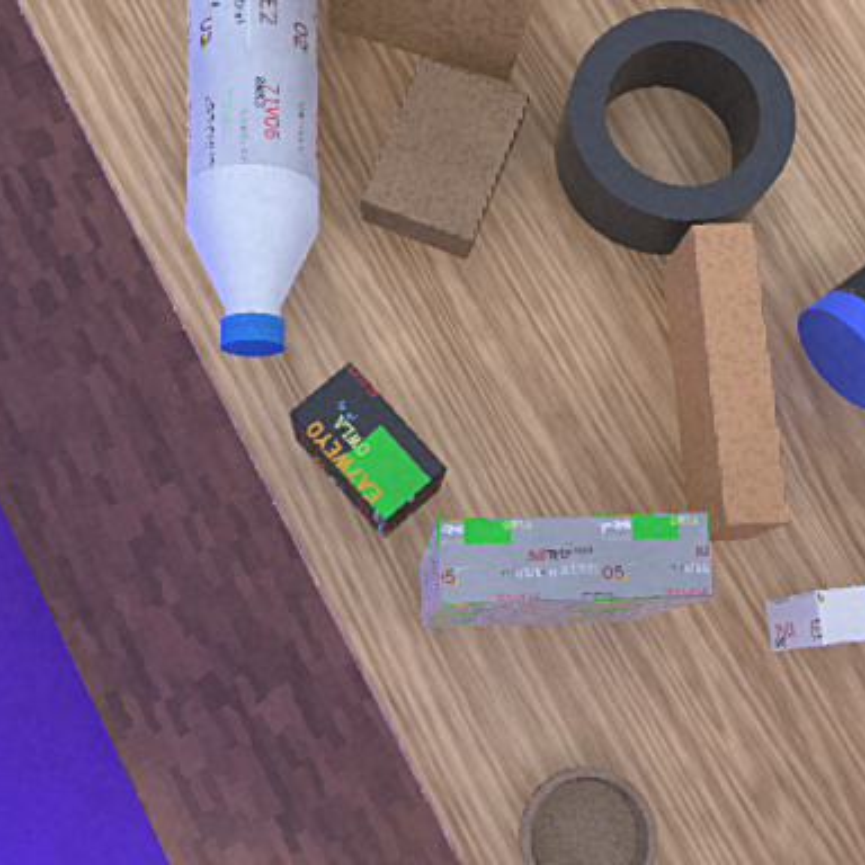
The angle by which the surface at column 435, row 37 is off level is 90 deg.
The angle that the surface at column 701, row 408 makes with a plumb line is 1 deg.
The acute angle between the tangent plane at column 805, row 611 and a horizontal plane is 90 deg.
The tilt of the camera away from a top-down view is 12 deg.
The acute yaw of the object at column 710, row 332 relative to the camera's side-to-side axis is 86 deg.
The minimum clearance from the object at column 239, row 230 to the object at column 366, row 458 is 3.1 centimetres.
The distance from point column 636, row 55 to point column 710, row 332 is 14.9 centimetres.
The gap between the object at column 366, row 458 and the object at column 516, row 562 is 2.0 centimetres.
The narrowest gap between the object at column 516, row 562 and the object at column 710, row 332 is 3.3 centimetres.
